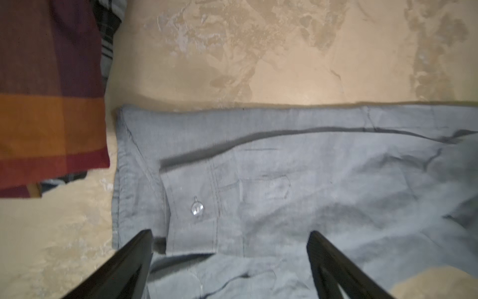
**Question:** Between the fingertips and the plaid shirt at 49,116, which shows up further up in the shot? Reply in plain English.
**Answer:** The plaid shirt at 49,116 is further up in the shot.

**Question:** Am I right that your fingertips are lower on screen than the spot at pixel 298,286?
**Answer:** No.

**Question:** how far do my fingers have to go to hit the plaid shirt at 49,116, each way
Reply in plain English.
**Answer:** 11.0 centimetres left, 5.6 centimetres up and 3.9 centimetres forward from the fingertips.

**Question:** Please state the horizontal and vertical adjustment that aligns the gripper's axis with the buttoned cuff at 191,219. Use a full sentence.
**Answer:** It's 4.0 centimetres left and 6.1 centimetres down in the gripper's frame.

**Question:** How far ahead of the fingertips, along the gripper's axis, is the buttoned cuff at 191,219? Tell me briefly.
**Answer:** The buttoned cuff at 191,219 is 6.6 centimetres ahead.

